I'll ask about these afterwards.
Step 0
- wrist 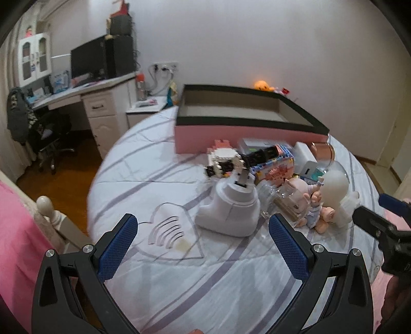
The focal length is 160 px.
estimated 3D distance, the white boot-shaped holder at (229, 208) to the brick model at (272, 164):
7.0 cm
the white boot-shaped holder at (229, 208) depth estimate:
12.4 cm
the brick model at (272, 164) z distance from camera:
15.4 cm
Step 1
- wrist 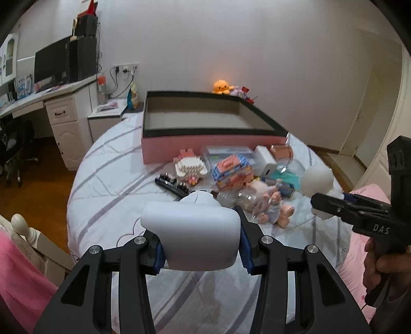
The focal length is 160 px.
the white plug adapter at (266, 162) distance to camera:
23.4 cm
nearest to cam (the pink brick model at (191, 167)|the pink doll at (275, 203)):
The pink doll
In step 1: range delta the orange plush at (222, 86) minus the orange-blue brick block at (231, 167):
102.5 cm
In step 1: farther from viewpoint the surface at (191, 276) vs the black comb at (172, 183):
The black comb at (172, 183)
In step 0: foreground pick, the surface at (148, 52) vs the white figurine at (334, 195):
The white figurine at (334, 195)
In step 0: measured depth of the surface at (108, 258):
6.3 cm
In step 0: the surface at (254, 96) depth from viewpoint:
40.1 cm
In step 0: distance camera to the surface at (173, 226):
14.3 cm
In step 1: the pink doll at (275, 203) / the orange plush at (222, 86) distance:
127.5 cm
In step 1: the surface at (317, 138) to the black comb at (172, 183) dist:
261.5 cm
